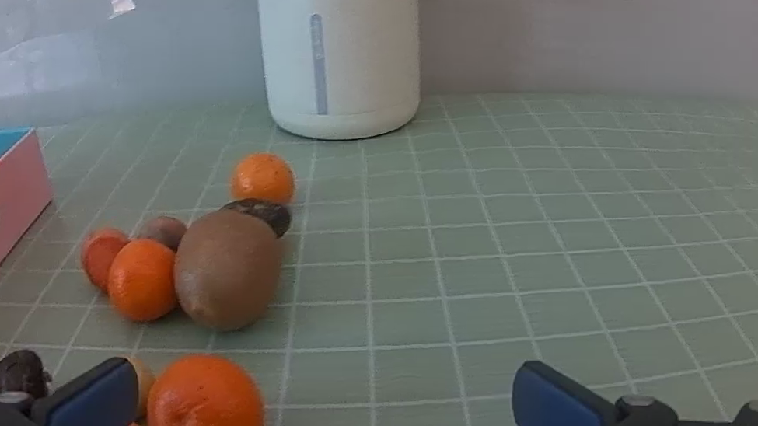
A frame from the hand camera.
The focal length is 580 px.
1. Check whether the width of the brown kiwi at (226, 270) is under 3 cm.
no
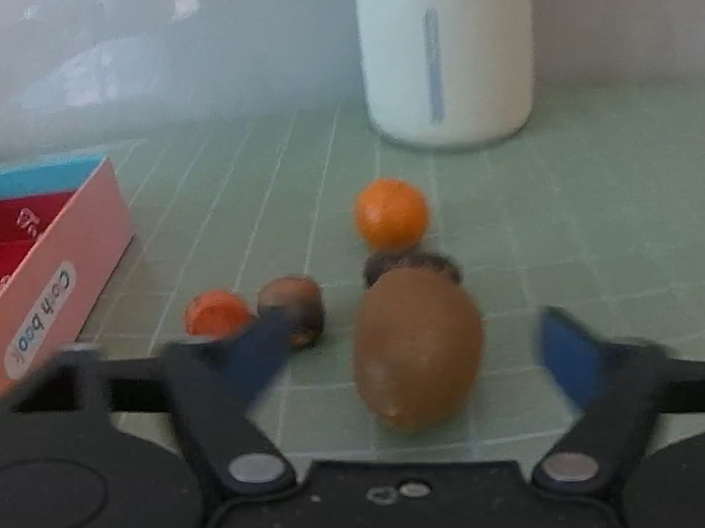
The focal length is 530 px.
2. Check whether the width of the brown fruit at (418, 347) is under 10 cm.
yes
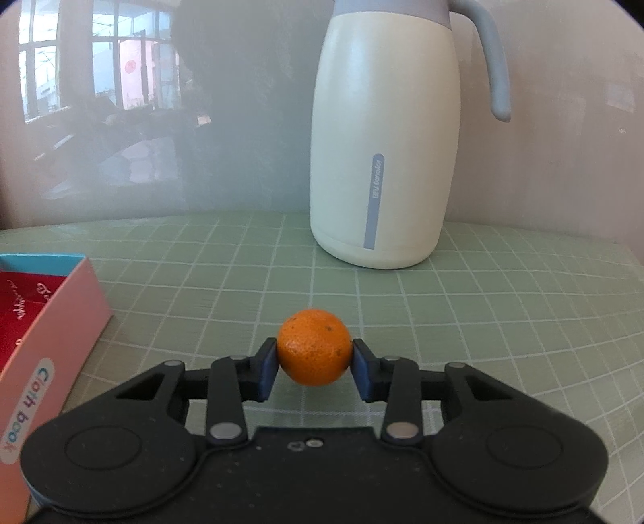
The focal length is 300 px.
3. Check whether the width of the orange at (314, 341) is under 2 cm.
no
